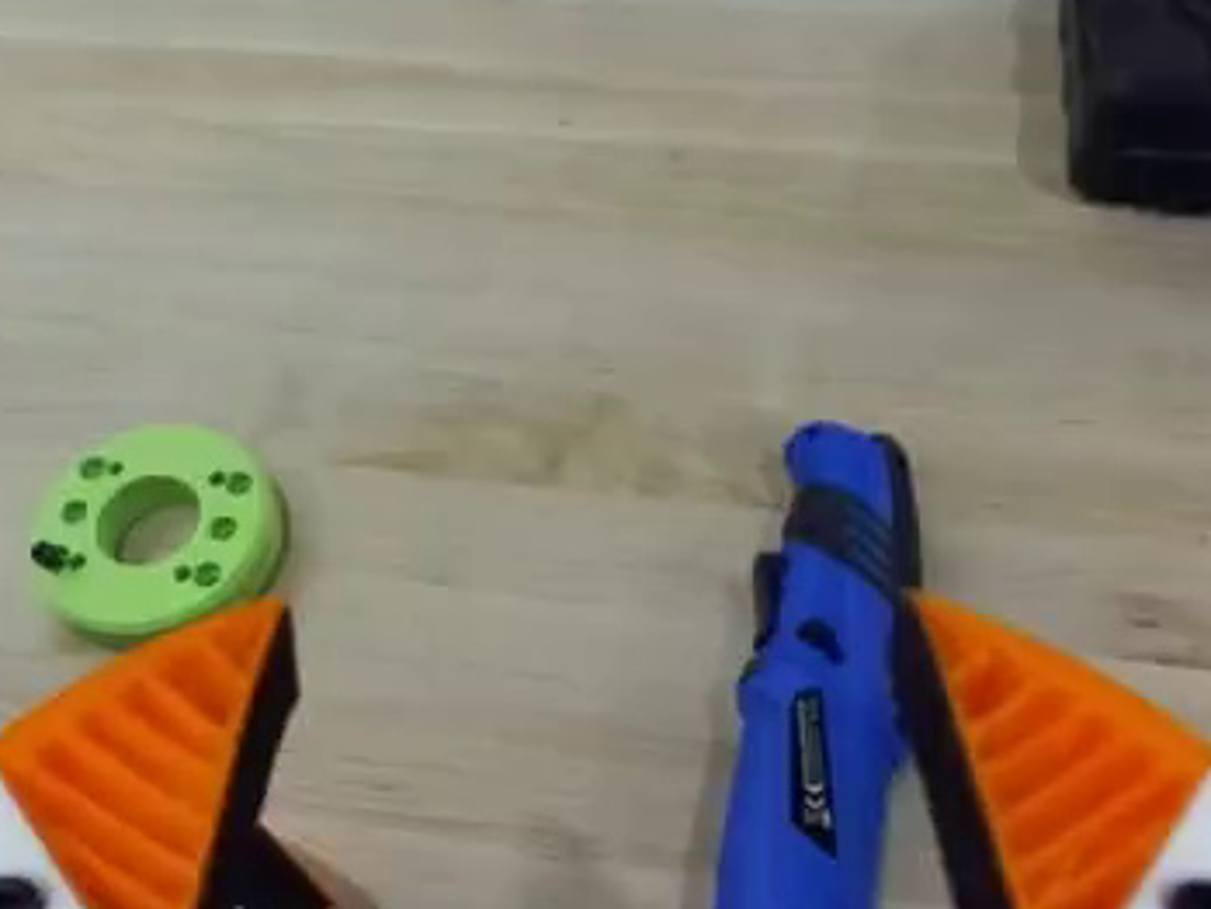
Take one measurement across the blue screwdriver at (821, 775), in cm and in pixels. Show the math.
Physical size ≈ 4.7 cm
Endpoints: (736, 766), (891, 783)
Size in pixels = sqrt((891 - 736)^2 + (783 - 766)^2) = 156 px
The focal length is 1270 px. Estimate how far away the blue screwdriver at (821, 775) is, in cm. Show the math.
Depth = focal length * physical size / size in pixels = 1270 * 4.7 / 156 = 38.3 cm
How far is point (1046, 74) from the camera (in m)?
0.56
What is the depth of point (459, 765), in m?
0.43
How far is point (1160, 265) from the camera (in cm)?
50.8
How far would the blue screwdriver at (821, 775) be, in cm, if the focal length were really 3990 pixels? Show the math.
Depth = focal length * physical size / size in pixels = 3990 * 4.7 / 156 = 120.2 cm
